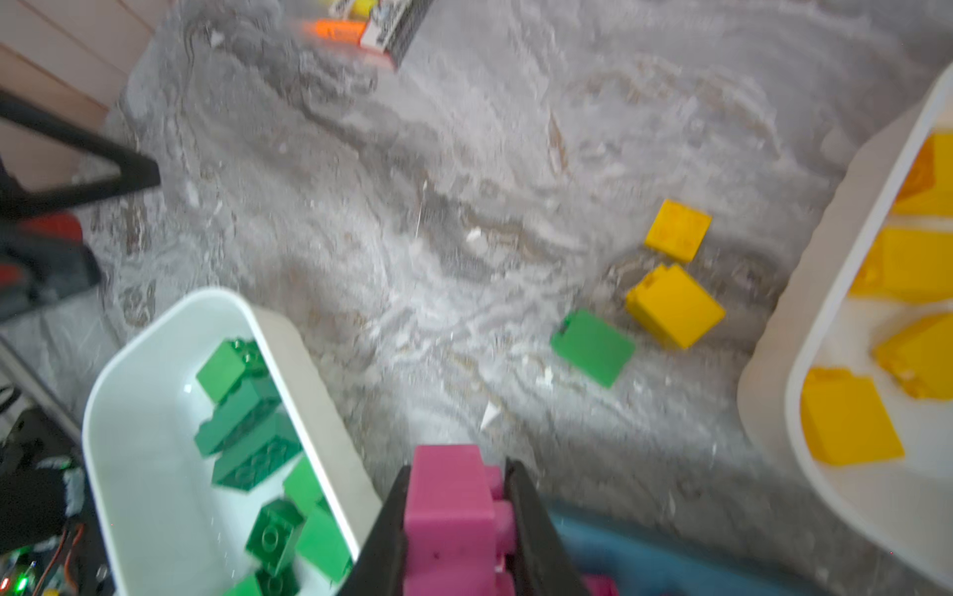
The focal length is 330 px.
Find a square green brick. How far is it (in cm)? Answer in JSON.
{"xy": [587, 342], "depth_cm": 21.1}
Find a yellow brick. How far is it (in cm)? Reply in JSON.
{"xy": [845, 418], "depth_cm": 17.3}
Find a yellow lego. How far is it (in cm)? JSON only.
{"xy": [673, 307], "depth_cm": 20.2}
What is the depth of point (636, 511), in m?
0.216
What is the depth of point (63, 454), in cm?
31.9
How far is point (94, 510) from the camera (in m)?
0.299
